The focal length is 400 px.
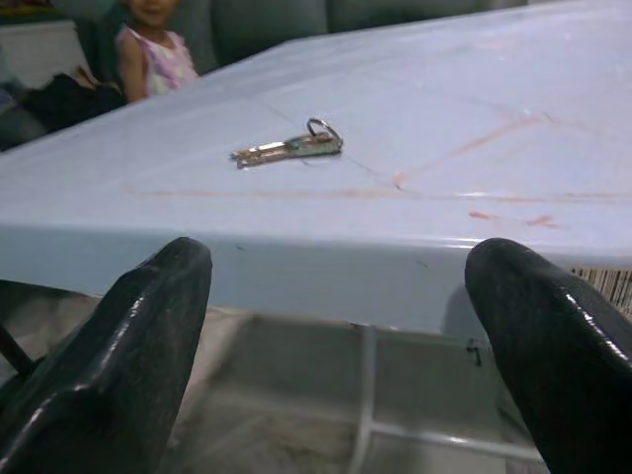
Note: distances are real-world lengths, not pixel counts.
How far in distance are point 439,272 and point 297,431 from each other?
33.84 inches

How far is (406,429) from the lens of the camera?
0.838 metres

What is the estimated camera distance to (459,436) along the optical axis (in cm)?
80.7

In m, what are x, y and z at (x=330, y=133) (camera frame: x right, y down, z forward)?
(0.009, -0.055, 0.223)

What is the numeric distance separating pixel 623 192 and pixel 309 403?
890 millimetres

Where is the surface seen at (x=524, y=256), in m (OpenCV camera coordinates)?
(0.044, 0.005, 0.084)

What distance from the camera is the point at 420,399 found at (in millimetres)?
887

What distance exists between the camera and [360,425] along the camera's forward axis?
0.820 meters

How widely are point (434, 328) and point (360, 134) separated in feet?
0.449

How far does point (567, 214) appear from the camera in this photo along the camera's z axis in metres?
0.137

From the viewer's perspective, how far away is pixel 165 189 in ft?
0.702

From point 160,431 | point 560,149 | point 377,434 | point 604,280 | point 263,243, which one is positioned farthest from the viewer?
point 377,434

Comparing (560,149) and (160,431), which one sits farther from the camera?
(560,149)

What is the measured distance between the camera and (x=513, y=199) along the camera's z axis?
15.1cm

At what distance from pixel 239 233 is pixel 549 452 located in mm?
121

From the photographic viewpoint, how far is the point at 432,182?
0.573ft

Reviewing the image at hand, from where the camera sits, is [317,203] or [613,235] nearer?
[613,235]

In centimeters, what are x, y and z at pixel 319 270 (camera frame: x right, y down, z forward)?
(0.2, 1.4, 14.9)

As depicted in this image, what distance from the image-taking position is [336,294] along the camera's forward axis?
15.1 centimetres

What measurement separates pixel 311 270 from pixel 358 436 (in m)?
0.768

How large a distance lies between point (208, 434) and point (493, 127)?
91.5cm

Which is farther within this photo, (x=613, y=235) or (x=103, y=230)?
(x=103, y=230)

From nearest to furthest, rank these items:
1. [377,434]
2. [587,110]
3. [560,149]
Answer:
[560,149] < [587,110] < [377,434]
